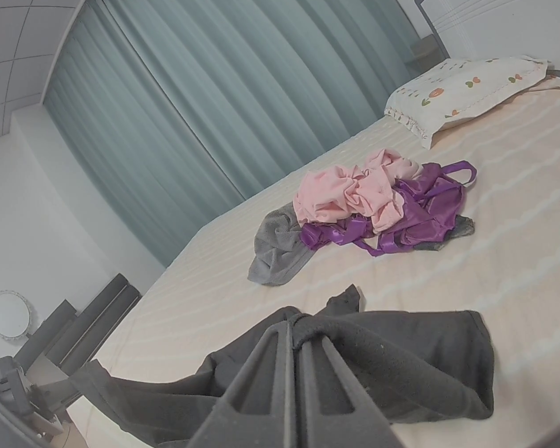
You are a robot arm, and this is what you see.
(1) is point (324, 230) behind point (136, 149) depth-wise
Answer in JSON.
Solution: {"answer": false}
(2) depth of point (222, 88)
Give it in m. Answer in JSON.
Solution: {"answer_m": 1.4}
(3) How far is point (139, 57) from me, looking through this camera (m)? Answer in JSON.
Solution: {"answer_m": 1.4}
(4) Assess if point (174, 136) is at a larger distance from the camera than point (462, 210). Answer in JSON.
Solution: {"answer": true}
(5) How far does the camera sit from point (324, 64) (m)? Answer in JSON.
Solution: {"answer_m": 1.2}
(6) I'm wondering how far point (462, 210) is from point (139, 57). Give it in m. Answer in JSON.
Solution: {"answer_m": 2.2}
